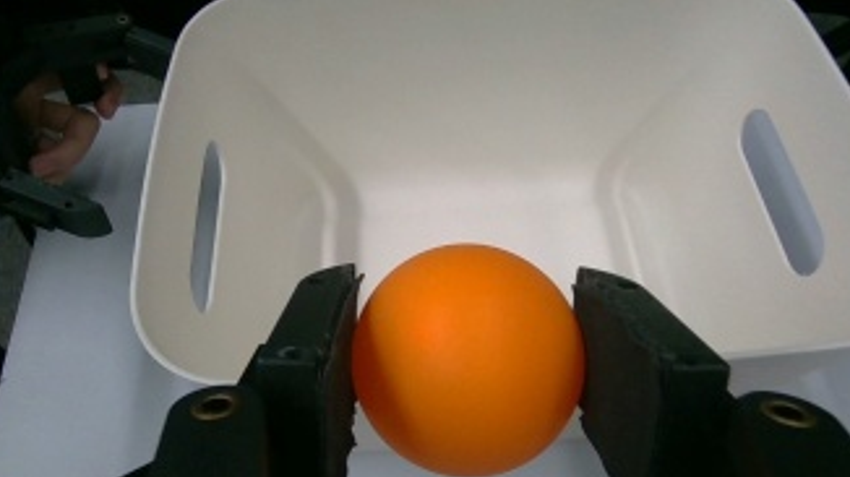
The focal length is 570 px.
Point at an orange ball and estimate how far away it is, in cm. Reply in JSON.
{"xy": [468, 355], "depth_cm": 8.3}
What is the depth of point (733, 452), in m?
0.065
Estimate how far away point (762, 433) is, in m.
0.062
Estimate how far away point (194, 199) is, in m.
0.231
